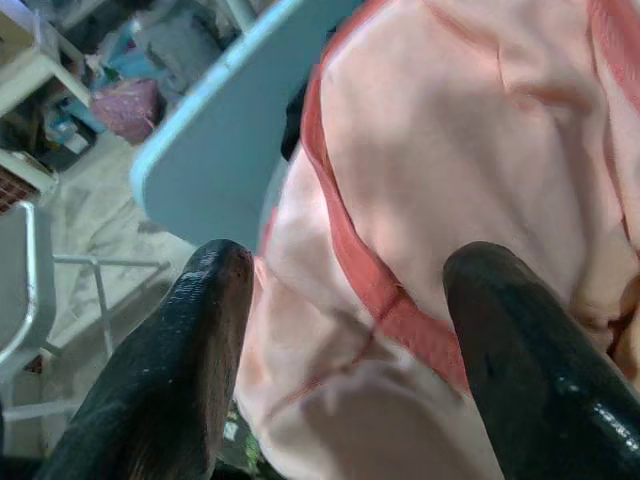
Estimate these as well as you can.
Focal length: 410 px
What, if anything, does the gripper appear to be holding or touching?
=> The gripper's two fingers are positioned over the pink cloth, but it does not appear to be gripping anything.
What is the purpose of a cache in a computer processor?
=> A cache stores frequently used data close to the processor so that it can be accessed more quickly than from main memory.
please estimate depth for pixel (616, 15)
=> ~10.3 cm
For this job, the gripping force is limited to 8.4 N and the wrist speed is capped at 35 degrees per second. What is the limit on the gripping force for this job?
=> 8.4 N
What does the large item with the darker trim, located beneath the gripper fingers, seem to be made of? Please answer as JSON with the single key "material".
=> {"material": "fabric"}
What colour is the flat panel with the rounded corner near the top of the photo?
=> Light blue
